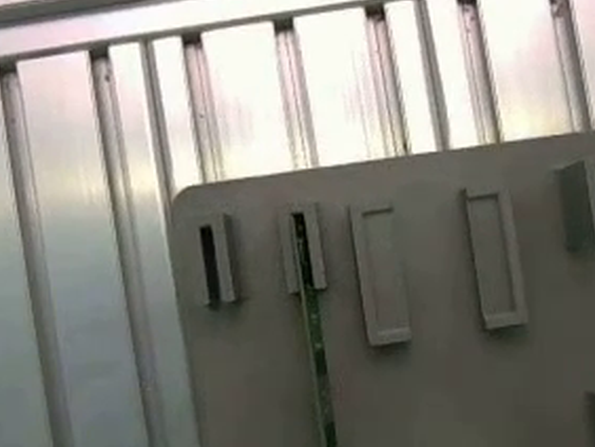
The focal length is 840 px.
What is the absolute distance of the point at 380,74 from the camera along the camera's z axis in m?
0.359

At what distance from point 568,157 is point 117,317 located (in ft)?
0.659

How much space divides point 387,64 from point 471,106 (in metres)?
0.041

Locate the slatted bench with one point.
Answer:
[5, 348]

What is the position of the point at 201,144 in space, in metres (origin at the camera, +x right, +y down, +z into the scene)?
(-0.041, -0.034, 0.363)

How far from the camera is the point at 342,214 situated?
0.345m

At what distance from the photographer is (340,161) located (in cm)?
35.5

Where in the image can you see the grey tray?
(530, 412)

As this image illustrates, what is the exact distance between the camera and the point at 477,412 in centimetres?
33.9

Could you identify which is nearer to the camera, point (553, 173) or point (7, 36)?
point (553, 173)

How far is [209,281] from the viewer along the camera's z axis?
329 mm

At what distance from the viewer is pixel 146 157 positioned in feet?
1.185

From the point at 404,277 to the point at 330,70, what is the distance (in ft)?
0.308

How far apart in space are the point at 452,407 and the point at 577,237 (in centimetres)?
8.6

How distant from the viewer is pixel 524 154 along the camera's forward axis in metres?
0.344

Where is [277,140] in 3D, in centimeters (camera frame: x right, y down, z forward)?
(-0.8, -3.5, 35.8)

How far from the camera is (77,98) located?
1.195ft
